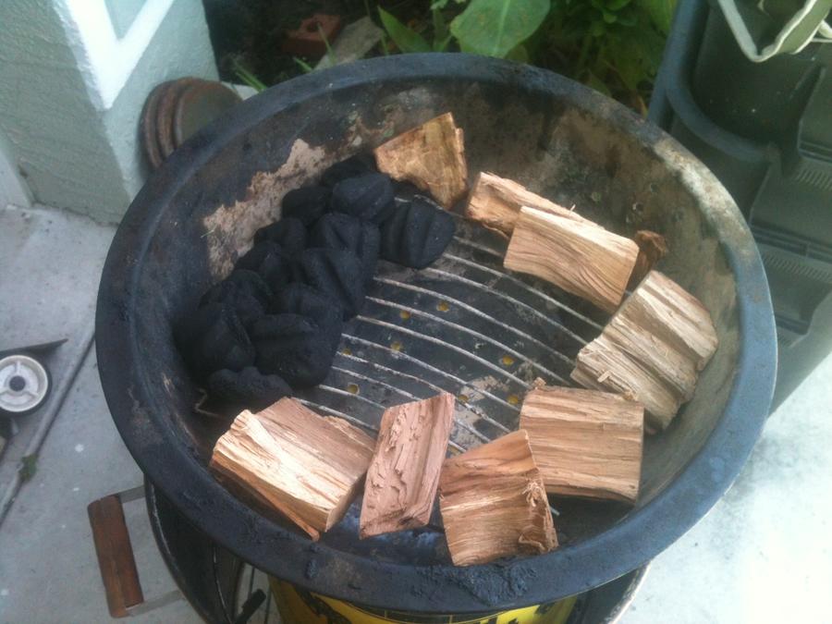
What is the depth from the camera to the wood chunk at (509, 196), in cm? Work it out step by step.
Opposite edges: (477, 174), (587, 221)
Real span parallel to the image plane ~ 8.5 cm
Span in the image = sqrt((587 - 477)**2 + (221 - 174)**2) = 120 px
Focal length ~ 840 px
Depth = focal length * real span / span in the image = 840 * 8.5 / 120 = 59.5 cm
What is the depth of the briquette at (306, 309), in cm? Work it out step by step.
Opposite edges: (277, 294), (341, 335)
Real span parallel to the image plane ~ 4.9 cm
Span in the image = sqrt((341 - 277)**2 + (335 - 294)**2) = 76 px
Depth = focal length * real span / span in the image = 840 * 4.9 / 76 = 54.2 cm
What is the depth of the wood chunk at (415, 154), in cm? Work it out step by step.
Opposite edges: (448, 112), (448, 209)
Real span parallel to the image plane ~ 7.0 cm
Span in the image = 209 - 112 = 97 px
Depth = focal length * real span / span in the image = 840 * 7.0 / 97 = 60.6 cm
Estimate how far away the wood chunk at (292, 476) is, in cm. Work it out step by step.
Opposite edges: (237, 415), (353, 496)
Real span parallel to the image plane ~ 7.9 cm
Span in the image = sqrt((353 - 237)**2 + (496 - 415)**2) = 141 px
Depth = focal length * real span / span in the image = 840 * 7.9 / 141 = 47.1 cm
